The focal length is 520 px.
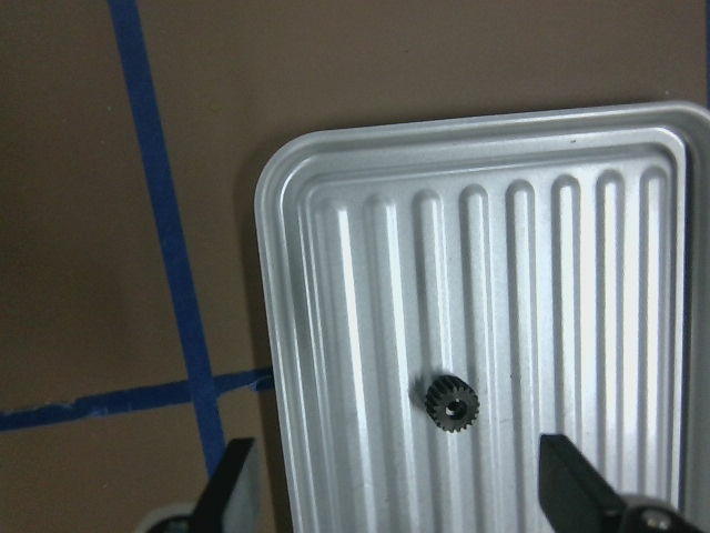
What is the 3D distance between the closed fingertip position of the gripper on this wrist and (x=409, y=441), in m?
0.08

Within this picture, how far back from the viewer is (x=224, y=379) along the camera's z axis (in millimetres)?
220

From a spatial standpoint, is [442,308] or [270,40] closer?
[270,40]

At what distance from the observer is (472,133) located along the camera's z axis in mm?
214

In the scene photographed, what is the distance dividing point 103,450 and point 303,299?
10.7cm

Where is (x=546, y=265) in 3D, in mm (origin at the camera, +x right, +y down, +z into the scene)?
(83, 0, 228)

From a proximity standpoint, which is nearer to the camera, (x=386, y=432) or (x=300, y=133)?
(x=300, y=133)

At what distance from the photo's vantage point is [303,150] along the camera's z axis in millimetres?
207

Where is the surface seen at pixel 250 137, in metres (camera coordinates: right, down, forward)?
(-0.043, -0.052, 0.206)

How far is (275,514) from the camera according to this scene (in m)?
0.23

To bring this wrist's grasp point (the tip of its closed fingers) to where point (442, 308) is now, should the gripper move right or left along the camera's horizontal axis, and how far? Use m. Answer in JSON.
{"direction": "right", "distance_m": 0.025}

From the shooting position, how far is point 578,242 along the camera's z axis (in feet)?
0.75

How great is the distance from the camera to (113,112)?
19.9cm

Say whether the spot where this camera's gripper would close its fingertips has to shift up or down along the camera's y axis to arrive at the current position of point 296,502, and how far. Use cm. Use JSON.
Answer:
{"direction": "down", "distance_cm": 4.8}

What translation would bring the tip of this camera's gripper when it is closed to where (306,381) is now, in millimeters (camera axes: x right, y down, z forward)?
(-34, -8, 63)

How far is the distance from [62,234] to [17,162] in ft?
0.10

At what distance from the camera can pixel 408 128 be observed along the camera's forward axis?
0.686 feet

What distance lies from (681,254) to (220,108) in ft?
0.69

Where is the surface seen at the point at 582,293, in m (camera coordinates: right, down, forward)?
(0.101, 0.012, 0.232)

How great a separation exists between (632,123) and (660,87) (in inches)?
0.80

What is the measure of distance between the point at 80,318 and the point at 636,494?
0.27 m

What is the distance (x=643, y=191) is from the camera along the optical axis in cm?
22.7

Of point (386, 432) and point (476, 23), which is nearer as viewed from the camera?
point (476, 23)

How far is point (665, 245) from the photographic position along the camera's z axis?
0.23 metres

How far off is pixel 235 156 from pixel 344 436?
0.424ft
